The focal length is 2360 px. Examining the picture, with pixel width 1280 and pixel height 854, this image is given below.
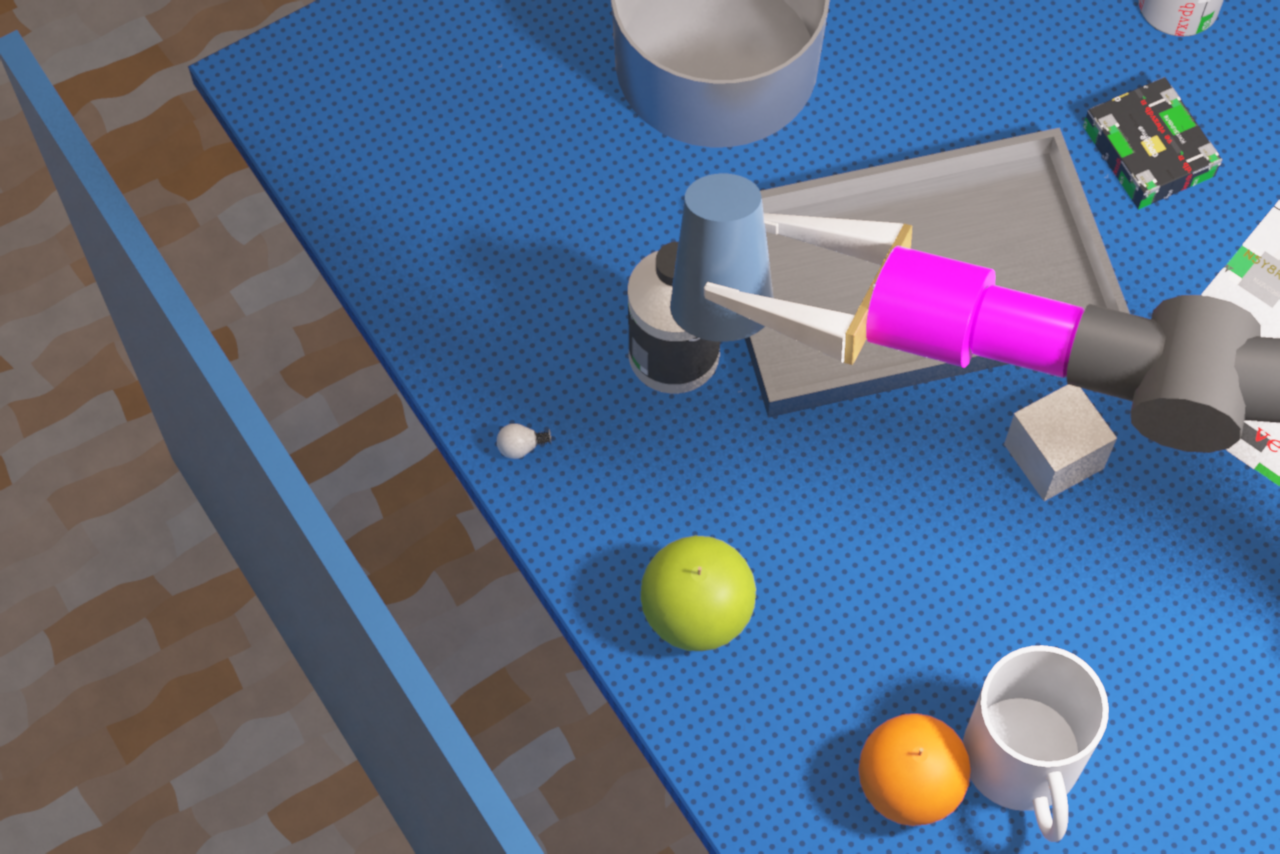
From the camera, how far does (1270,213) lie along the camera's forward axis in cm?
185.5

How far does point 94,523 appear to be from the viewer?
2.42m

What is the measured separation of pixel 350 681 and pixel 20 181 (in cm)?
95.7

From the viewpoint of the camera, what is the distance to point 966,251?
1.84 meters

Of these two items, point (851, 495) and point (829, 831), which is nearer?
point (829, 831)

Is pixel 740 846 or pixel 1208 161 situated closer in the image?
pixel 740 846

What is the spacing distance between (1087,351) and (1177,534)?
418mm

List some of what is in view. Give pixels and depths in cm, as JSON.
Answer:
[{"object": "box", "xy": [1152, 143], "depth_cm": 185.2}, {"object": "mug", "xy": [1037, 725], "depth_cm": 167.1}]

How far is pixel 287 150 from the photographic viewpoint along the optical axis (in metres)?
1.88

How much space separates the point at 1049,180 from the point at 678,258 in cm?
52.1

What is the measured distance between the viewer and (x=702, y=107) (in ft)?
6.00

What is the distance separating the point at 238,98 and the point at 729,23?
403 mm

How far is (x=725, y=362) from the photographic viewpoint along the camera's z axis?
1799 millimetres

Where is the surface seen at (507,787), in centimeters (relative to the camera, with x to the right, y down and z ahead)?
(-12.9, 35.2, 230.3)

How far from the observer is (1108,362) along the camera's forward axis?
4.462 ft

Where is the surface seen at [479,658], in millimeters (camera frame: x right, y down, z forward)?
(-161, 232, 2360)

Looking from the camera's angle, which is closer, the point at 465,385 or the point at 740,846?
the point at 740,846

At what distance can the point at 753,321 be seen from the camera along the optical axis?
57.42 inches
